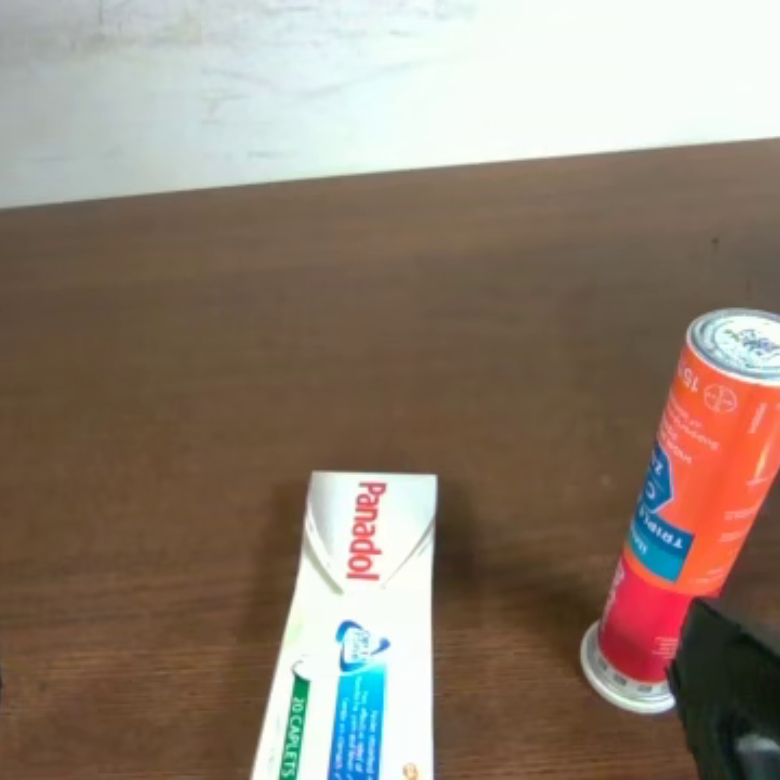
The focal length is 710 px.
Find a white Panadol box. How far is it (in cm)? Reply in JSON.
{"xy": [347, 722], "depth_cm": 20.3}
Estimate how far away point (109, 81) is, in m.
0.539
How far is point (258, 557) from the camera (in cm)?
28.8
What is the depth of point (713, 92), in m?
0.555
